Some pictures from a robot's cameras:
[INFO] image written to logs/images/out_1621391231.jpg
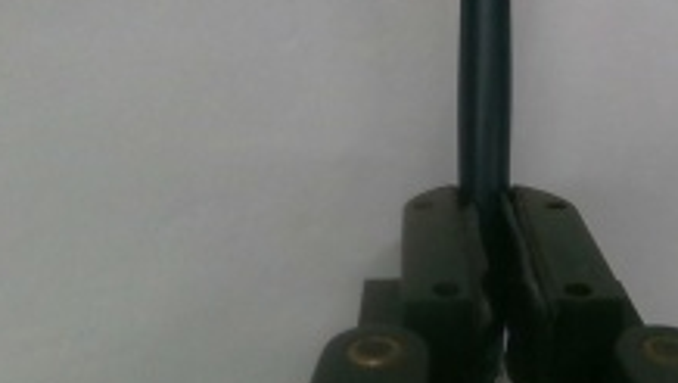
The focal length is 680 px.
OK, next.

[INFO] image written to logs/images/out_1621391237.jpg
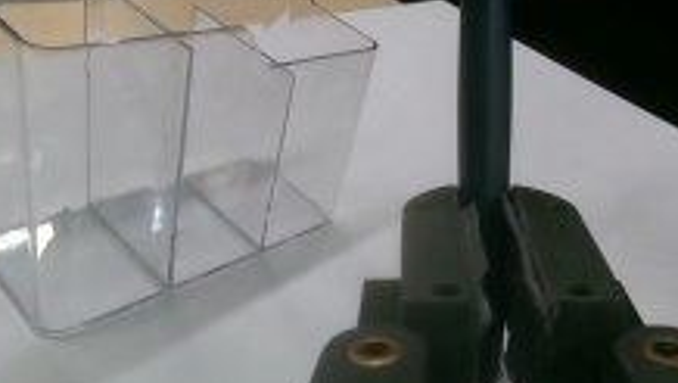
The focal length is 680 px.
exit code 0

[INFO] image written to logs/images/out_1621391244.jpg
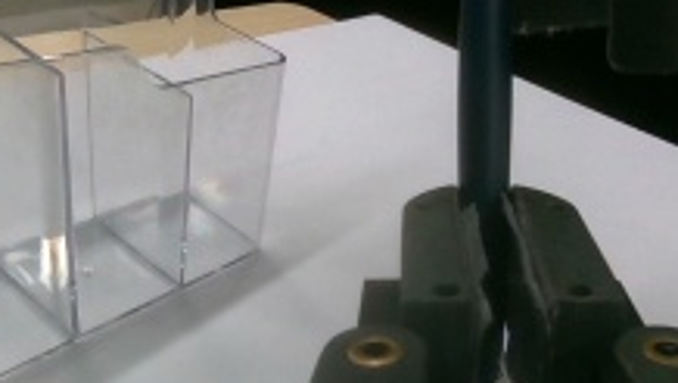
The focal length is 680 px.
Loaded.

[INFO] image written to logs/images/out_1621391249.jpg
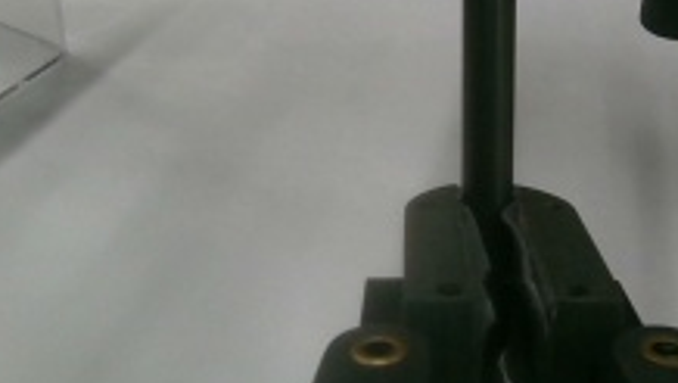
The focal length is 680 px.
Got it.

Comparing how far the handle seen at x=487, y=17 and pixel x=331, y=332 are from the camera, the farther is pixel x=331, y=332.
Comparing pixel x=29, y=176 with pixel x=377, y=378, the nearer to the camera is pixel x=377, y=378.
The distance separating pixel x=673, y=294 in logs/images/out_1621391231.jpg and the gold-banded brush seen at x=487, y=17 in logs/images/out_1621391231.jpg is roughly 0.07 m.
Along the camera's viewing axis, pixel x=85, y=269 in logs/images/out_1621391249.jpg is 0.19 m out.
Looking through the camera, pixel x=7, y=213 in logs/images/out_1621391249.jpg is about 0.20 m away.
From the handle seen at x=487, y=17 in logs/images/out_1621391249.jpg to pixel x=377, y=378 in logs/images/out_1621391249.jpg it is 0.06 m.
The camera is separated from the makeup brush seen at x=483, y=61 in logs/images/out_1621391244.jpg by 0.09 m.
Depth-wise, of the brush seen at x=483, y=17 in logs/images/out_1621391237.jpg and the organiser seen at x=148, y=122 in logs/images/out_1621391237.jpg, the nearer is the brush.
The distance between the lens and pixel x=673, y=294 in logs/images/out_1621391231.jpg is 0.12 m.
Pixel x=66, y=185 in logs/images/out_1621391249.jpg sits 0.21 m from the camera.
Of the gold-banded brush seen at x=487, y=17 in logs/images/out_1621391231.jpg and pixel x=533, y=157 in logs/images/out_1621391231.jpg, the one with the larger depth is pixel x=533, y=157 in logs/images/out_1621391231.jpg.
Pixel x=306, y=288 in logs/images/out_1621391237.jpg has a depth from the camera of 0.27 m.
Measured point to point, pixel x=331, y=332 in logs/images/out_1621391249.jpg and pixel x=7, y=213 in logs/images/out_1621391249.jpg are 0.10 m apart.
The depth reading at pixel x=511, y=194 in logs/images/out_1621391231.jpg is 0.09 m.
